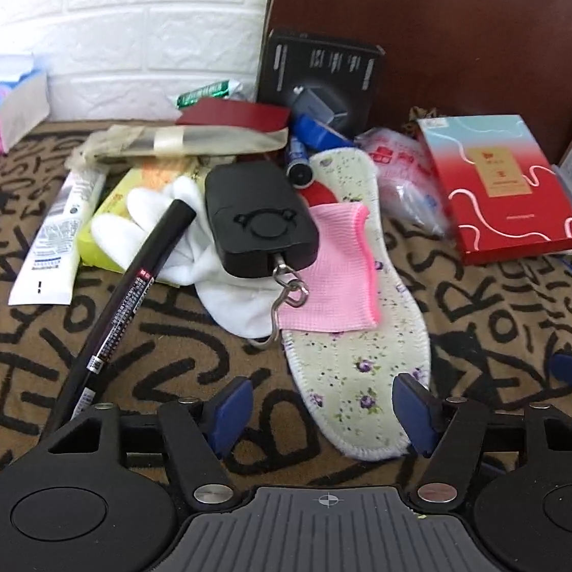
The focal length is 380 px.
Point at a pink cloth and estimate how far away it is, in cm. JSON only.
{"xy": [342, 280], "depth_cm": 20.3}
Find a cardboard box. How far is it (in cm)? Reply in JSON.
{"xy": [509, 208], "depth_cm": 25.4}
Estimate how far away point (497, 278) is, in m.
0.263
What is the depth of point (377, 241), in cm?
24.0
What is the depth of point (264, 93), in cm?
31.1
